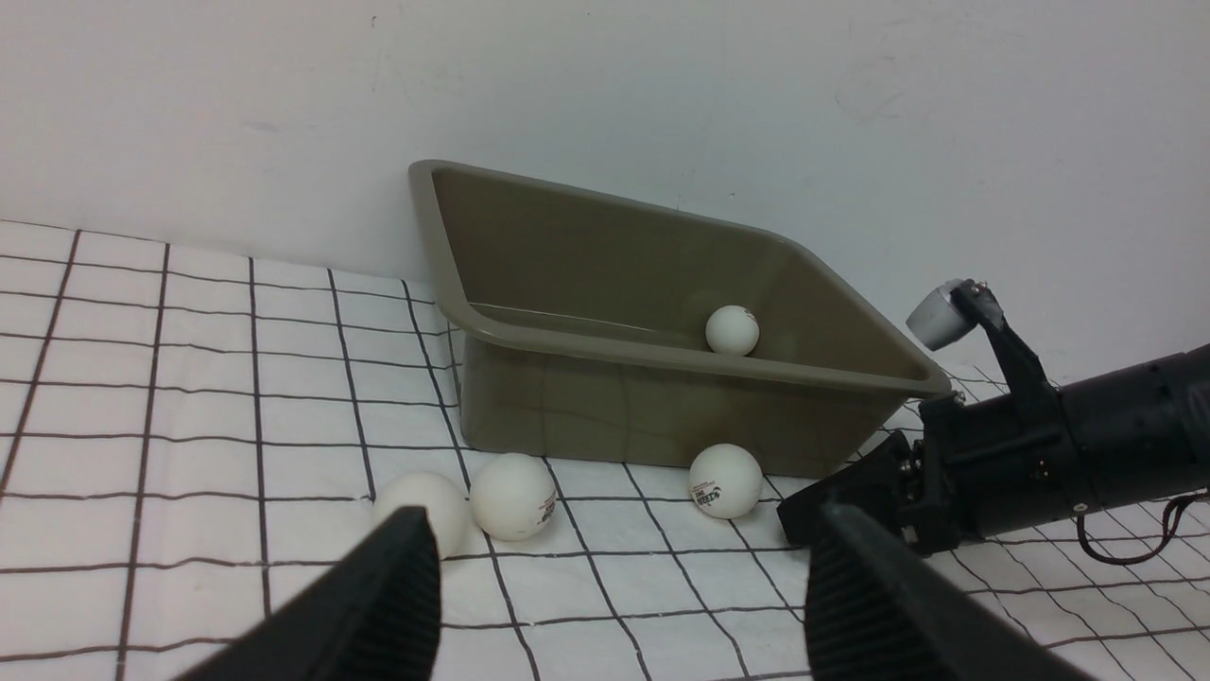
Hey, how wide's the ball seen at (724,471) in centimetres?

Looks like 3.9 cm.

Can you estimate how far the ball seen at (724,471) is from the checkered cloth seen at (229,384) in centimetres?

Close to 25.2 cm.

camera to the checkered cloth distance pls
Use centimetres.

Roughly 41.7 cm from the viewpoint.

